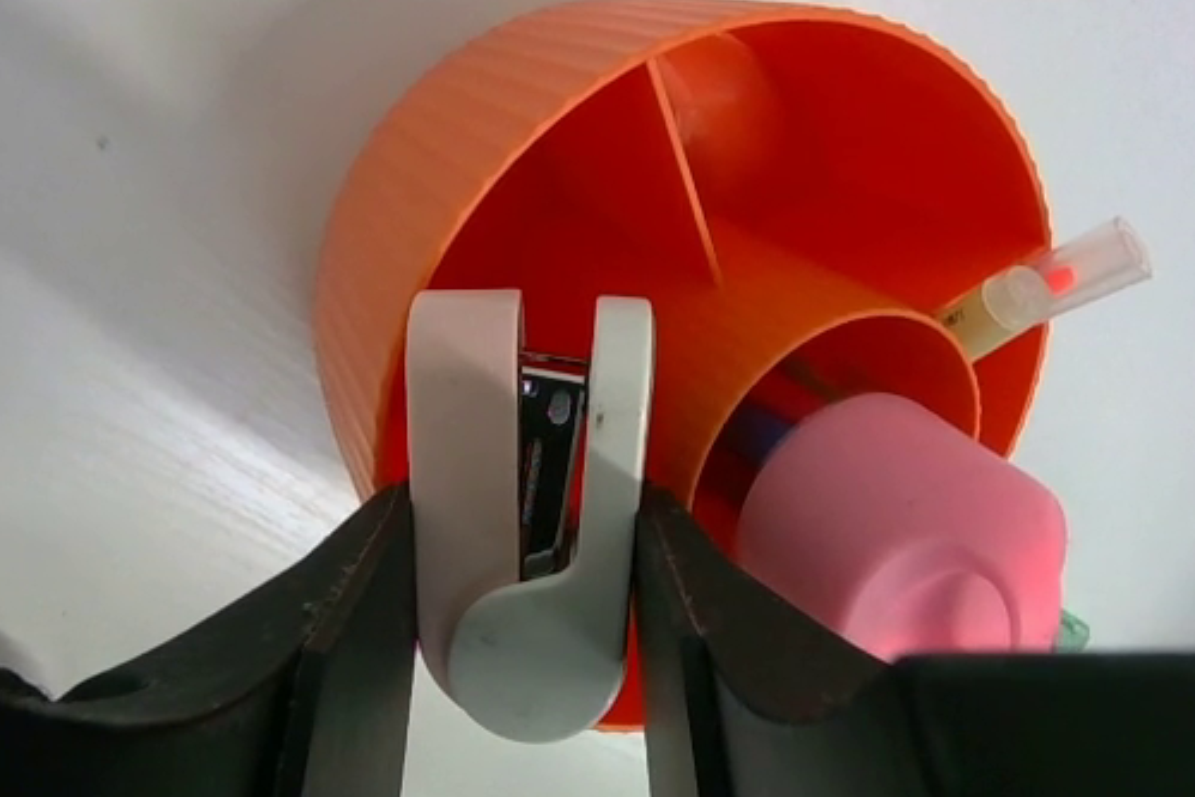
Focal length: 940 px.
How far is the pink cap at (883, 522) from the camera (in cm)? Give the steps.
Real size: about 5.0 cm
Opposite edges: (775, 453), (1055, 632)
Size in the image = sqrt((1055 - 775)^2 + (632 - 453)^2) = 332 px
Distance from the camera = focal length * real size / size in the image = 940 * 5.0 / 332 = 14.2 cm
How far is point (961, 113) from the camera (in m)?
0.187
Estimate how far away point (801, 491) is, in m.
0.151
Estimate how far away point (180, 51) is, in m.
0.199
